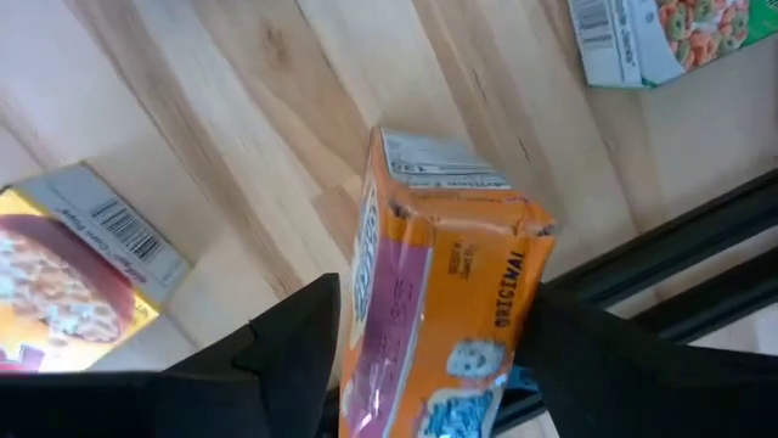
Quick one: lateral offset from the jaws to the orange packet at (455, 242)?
right: 3 millimeters
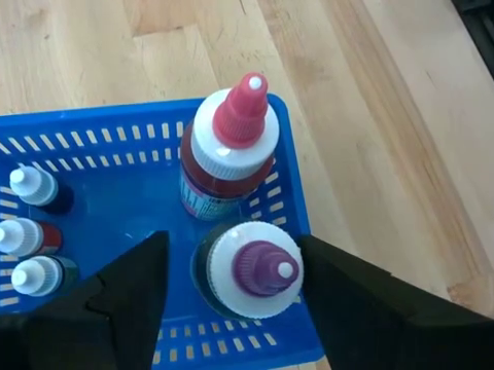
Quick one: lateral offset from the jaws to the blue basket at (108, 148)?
left: 58 millimeters
